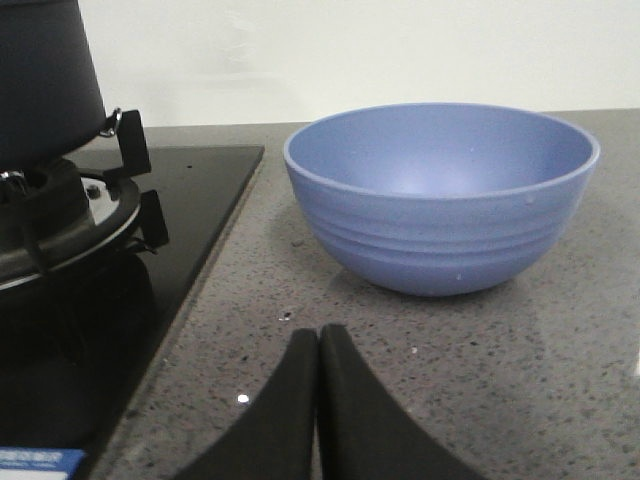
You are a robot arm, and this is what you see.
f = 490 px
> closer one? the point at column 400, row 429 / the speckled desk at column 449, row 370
It looks like the point at column 400, row 429 is nearer.
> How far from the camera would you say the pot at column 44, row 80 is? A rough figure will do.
Roughly 26 centimeters from the viewpoint.
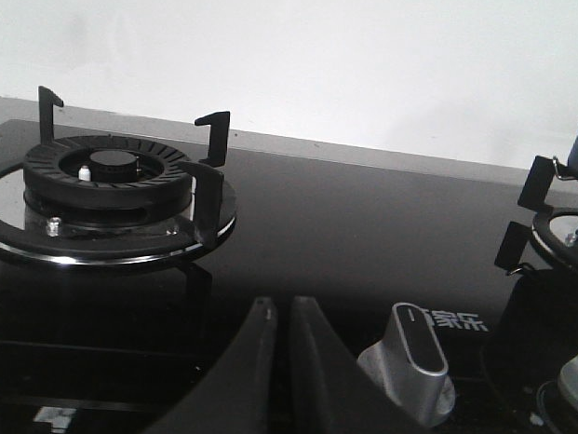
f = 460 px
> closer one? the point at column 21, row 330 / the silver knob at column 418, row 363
It looks like the silver knob at column 418, row 363 is nearer.
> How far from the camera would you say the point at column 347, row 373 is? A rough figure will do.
Roughly 8 centimeters from the viewpoint.
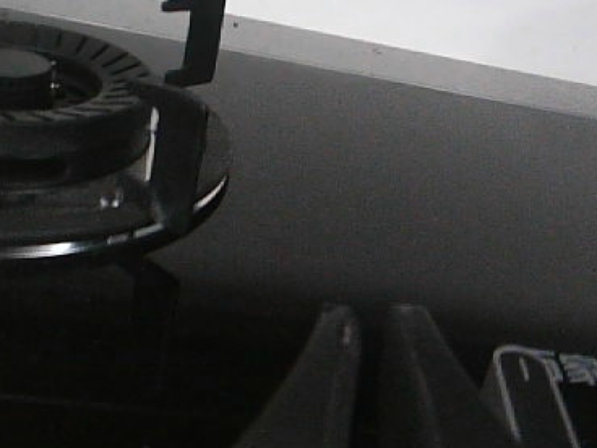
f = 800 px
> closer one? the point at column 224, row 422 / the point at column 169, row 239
It looks like the point at column 224, row 422 is nearer.
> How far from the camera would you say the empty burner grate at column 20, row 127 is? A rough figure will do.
Roughly 28 centimeters from the viewpoint.
